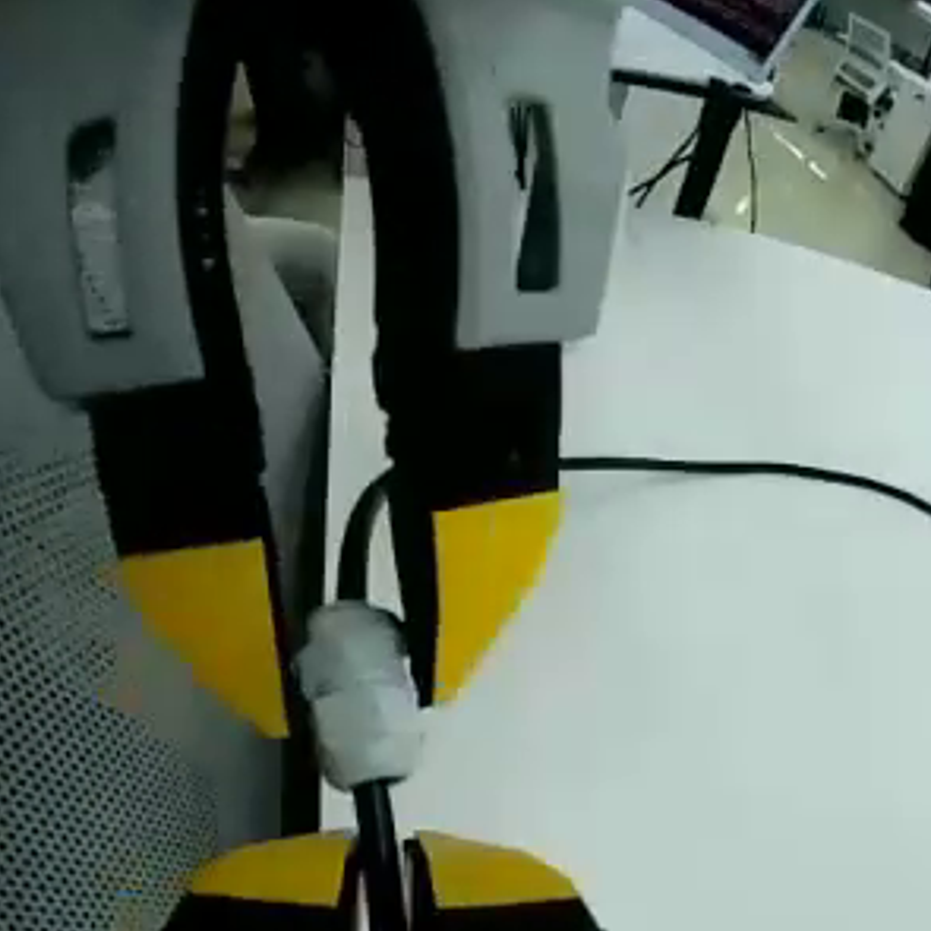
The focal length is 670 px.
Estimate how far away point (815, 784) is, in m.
0.247
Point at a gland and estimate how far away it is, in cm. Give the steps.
Location: (351, 680)
Edge pixels: (338, 605), (380, 780)
Apparent span = sqrt((380 - 338)^2 + (780 - 605)^2) = 180 px
Actual span: about 2.8 cm
Distance = focal length * actual span / apparent span = 670 * 2.8 / 180 = 10.4 cm
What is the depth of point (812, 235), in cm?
214.0
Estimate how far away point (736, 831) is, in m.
0.236
